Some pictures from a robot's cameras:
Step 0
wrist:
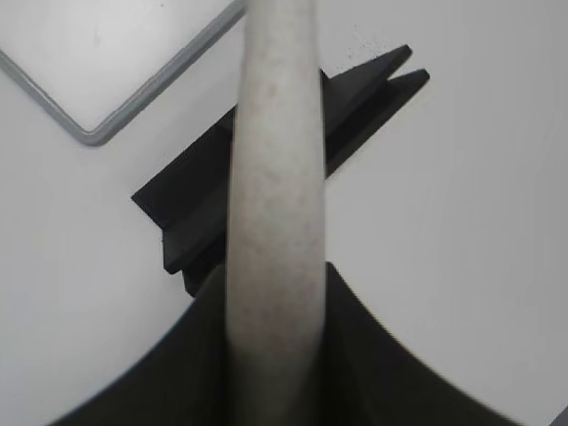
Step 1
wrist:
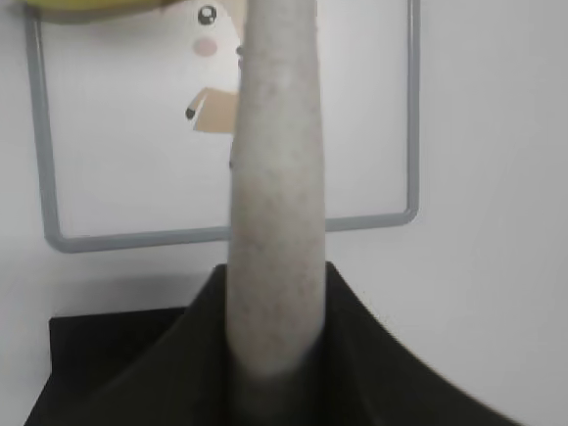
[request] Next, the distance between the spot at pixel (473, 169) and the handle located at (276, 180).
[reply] 10 inches
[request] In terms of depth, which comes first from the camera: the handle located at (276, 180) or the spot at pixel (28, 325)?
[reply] The handle located at (276, 180)
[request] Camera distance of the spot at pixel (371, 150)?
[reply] 12 inches
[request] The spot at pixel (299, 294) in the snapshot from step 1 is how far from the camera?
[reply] 3 inches
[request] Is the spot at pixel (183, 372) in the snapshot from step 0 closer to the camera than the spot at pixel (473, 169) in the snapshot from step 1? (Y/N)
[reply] Y
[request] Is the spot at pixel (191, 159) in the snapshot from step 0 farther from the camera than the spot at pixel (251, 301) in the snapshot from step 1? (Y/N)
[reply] Y
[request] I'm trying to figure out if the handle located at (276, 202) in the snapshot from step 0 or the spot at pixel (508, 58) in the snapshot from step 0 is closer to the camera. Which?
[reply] The handle located at (276, 202) in the snapshot from step 0
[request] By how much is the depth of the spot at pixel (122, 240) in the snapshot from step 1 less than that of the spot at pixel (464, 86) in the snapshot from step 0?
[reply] 4 inches
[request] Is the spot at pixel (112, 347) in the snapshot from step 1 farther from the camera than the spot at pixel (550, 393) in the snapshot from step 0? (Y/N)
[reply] N
